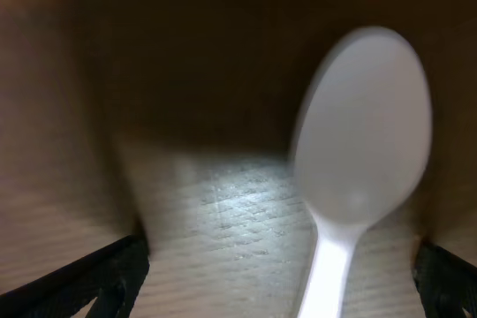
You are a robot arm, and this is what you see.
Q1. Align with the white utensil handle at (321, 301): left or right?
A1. Right

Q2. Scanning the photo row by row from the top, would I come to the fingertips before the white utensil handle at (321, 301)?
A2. Yes

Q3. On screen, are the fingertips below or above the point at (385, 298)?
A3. Above

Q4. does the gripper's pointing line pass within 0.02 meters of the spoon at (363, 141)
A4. No

